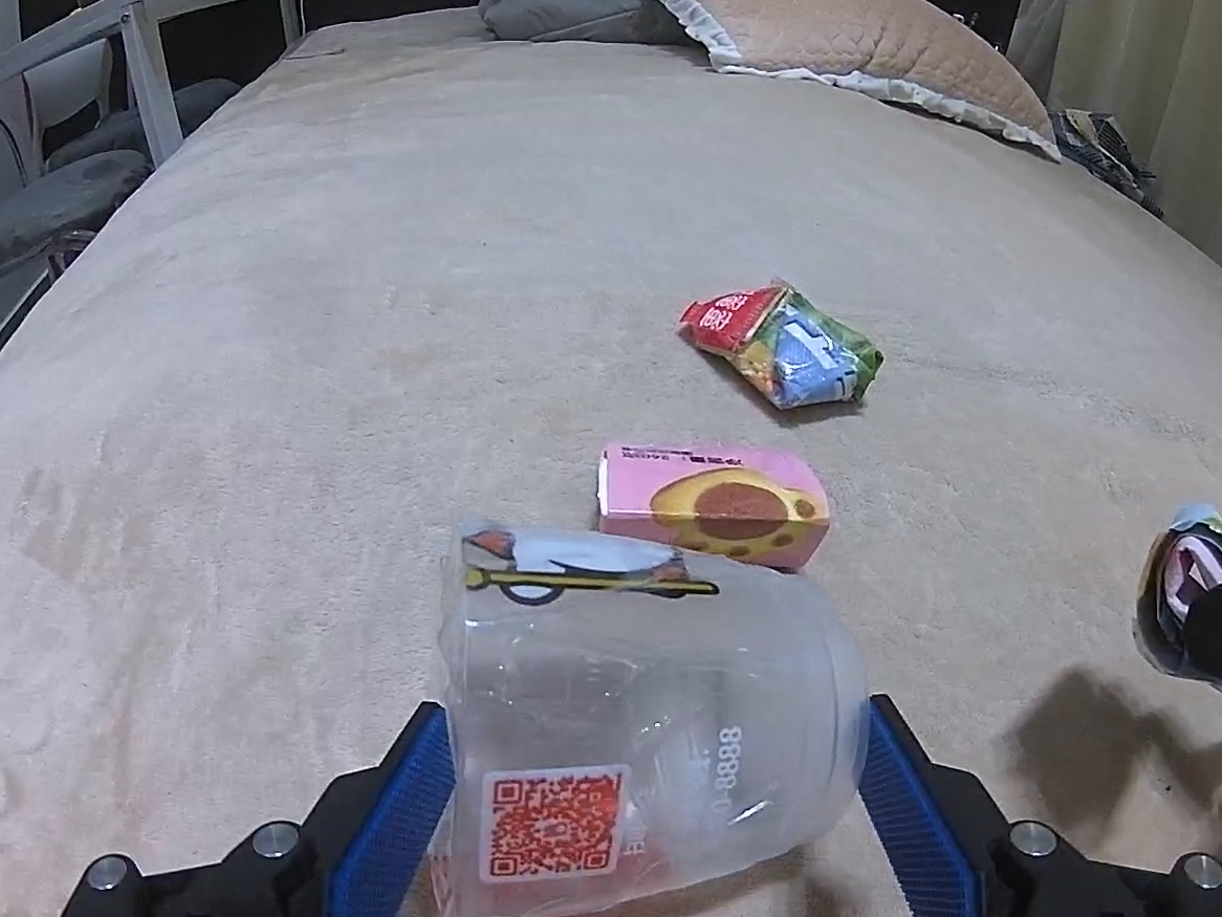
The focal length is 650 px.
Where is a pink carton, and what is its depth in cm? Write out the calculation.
Location: (738, 503)
Endpoints: (599, 475), (829, 519)
Apparent size = √((829 − 599)² + (519 − 475)²) = 234 px
Physical size ≈ 6.1 cm
Depth = focal length × physical size / apparent size = 650 × 6.1 / 234 = 16.9 cm
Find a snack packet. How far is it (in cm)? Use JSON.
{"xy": [772, 337], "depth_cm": 21.9}
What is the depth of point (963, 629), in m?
0.181
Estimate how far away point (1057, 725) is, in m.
0.164
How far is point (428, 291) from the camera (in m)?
0.241
